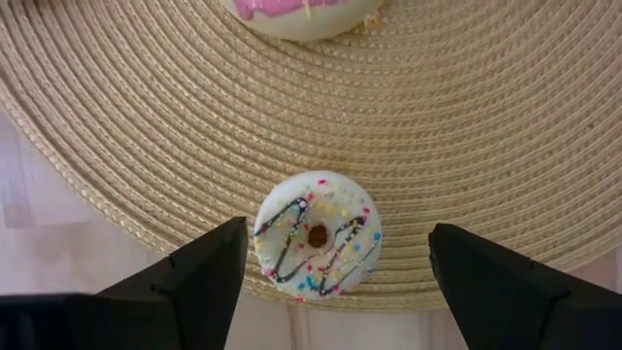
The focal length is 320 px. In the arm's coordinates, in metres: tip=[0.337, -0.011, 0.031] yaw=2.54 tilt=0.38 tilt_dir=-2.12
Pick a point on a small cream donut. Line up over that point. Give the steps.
Small cream donut: pixel (318, 233)
Going straight down, the gripper lands at: (342, 232)
Offset right in the picture ≈ -0.008 m
Offset up in the picture ≈ -0.002 m
Picture right, in the arm's axes = (cos(yaw), sin(yaw)) = (cos(2.54), sin(2.54)) = (-0.824, 0.566)
Picture up, in the arm's axes = (-sin(yaw), cos(yaw)) = (-0.566, -0.824)
Move = offset right · picture right + offset up · picture up = -0.008 · (-0.824, 0.566) + (-0.002) · (-0.566, -0.824) = (0.008, -0.003) m
Target = tip + move = (0.337, -0.011) + (0.008, -0.003) = (0.345, -0.014) m
Length of the move = √(0.008² + (-0.003)²) = 0.009 m
Lined up already (within 0.02 m)? 0.009 < 0.02, so yes
